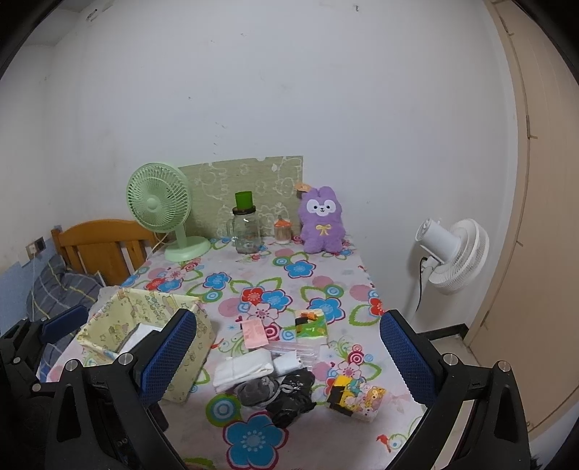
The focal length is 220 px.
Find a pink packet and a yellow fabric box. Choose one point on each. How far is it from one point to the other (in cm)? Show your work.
Pink packet: at (253, 334), depth ≈ 36.0 cm
Yellow fabric box: at (145, 325), depth ≈ 37.4 cm
Difference in the image plane ≈ 23.8 cm
Depth difference = 37.4 − 36.0 = 1.4 cm
Distance = √(difference in the image plane² + depth difference²) = √(23.8² + 1.4²) = 23.8 cm
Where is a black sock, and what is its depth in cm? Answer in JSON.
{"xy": [291, 396], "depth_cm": 23.6}
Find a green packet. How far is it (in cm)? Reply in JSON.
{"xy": [311, 327], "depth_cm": 36.3}
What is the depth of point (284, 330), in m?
0.388
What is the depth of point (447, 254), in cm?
60.7
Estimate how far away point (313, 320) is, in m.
0.378
